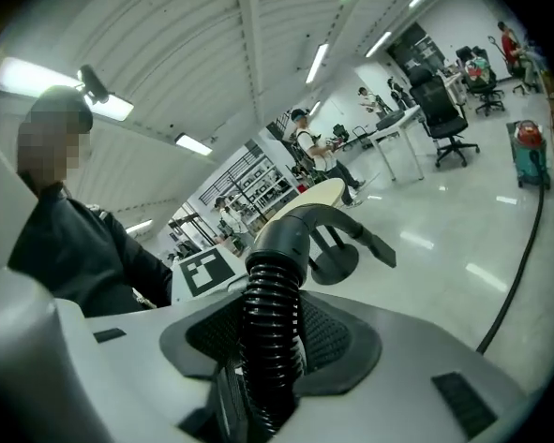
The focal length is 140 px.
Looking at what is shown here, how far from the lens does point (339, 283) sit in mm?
1248

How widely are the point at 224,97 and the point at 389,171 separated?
3.135 metres

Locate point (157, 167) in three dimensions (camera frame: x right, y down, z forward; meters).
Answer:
(-2.475, -1.148, 2.317)

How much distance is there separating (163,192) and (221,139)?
219.8cm

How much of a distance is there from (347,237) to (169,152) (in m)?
3.484

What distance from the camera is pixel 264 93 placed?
266.0 centimetres

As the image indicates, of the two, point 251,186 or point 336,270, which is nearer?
point 336,270

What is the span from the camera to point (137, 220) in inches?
109.91

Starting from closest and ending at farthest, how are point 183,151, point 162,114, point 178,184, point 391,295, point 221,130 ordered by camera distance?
1. point 391,295
2. point 162,114
3. point 183,151
4. point 221,130
5. point 178,184

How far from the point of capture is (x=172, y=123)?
5.567ft

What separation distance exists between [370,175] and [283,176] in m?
2.451

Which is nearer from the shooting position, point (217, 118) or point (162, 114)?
point (162, 114)

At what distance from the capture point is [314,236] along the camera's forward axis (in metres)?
1.154

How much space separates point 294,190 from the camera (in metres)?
4.405

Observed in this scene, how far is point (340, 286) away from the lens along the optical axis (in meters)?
1.213

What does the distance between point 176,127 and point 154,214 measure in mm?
2817

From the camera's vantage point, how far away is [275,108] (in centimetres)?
361.6

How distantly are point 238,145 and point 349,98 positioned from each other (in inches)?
167.58

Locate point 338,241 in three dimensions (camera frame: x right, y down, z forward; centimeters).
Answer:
(70.7, 22.4, 155.3)

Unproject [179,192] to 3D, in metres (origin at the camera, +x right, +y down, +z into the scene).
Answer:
(-3.201, -0.966, 4.062)

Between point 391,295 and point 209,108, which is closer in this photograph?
point 391,295

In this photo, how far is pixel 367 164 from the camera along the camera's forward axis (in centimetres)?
312.1

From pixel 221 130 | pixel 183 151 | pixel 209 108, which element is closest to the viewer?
pixel 209 108
